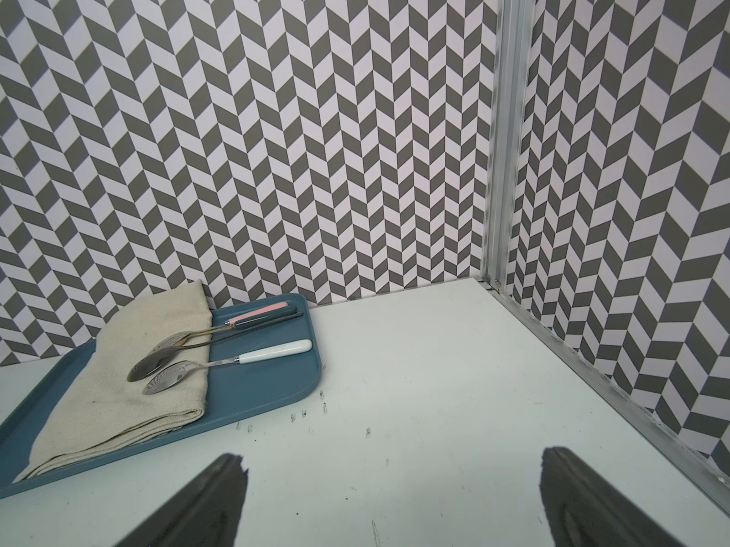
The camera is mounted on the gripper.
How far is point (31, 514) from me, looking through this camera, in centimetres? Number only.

24.0

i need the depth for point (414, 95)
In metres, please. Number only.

0.443

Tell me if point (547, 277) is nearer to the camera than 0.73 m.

yes

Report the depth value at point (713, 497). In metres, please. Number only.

0.241

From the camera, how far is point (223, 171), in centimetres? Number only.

43.3

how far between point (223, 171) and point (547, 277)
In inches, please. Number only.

19.5

